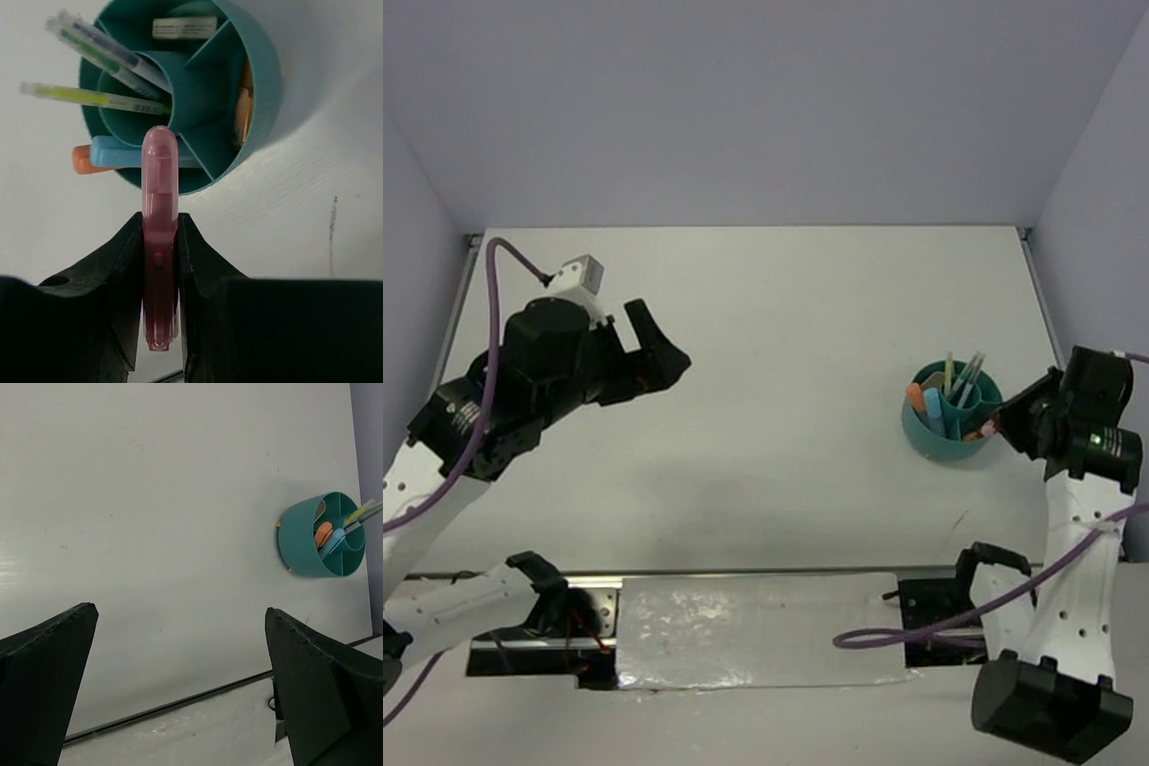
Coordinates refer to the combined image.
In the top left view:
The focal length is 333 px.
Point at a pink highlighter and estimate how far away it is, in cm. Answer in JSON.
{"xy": [159, 180], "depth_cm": 11.4}
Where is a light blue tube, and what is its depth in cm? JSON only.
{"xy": [118, 155], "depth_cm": 23.5}
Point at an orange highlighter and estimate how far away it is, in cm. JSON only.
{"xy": [83, 158], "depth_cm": 25.0}
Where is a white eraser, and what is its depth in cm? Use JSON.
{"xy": [184, 28], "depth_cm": 24.7}
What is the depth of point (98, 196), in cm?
43.1
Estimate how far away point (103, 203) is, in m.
0.430
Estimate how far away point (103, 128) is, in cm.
28.2
